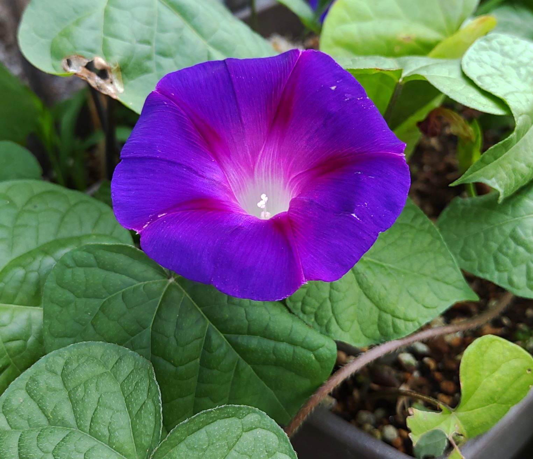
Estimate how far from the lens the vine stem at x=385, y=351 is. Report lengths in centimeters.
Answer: About 24.2 centimeters.
